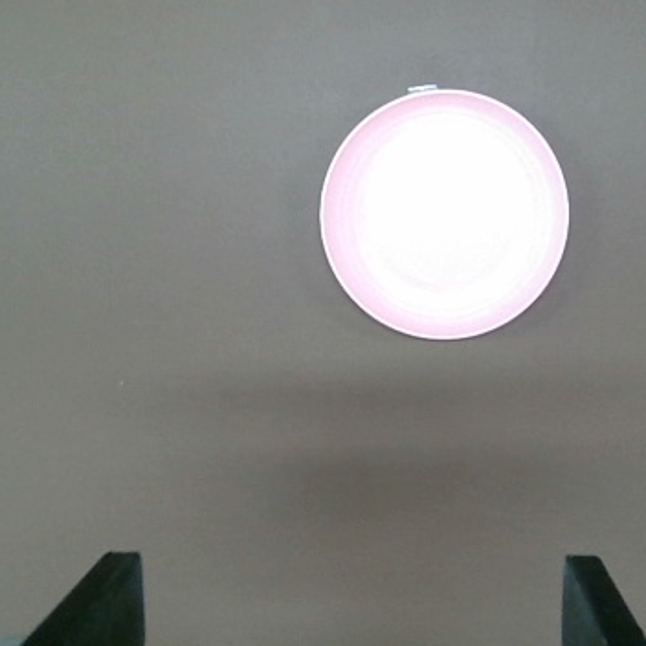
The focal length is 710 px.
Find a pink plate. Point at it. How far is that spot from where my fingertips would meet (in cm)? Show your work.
Where the fingertips would meet: pixel (355, 570), depth ≈ 16.4 cm
Pink plate: pixel (445, 215), depth ≈ 58.6 cm
Forward = object depth - fingertip depth = 58.6 - 16.4 = 42.2 cm
Right of the fingertips ≈ 4.7 cm
Down from the fingertips ≈ -13.3 cm
Distance = √(forward² + right² + down²) = √(42.2² + 4.7² + (-13.3)²) = 44.5 cm
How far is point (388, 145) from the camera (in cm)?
57.9
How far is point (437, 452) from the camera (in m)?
0.612
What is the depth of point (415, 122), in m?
0.575
